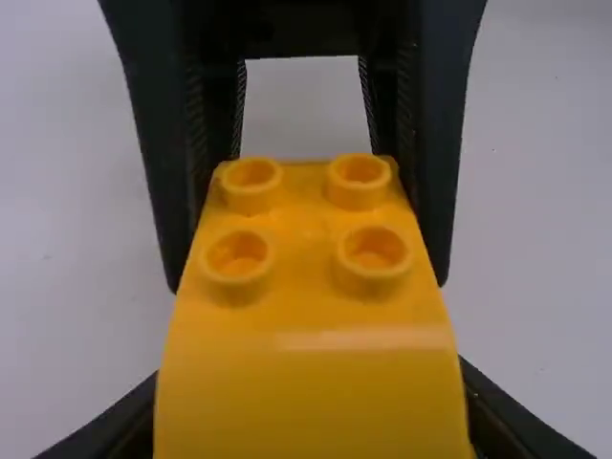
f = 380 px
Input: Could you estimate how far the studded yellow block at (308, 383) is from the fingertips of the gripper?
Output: About 0.052 metres from the studded yellow block at (308, 383).
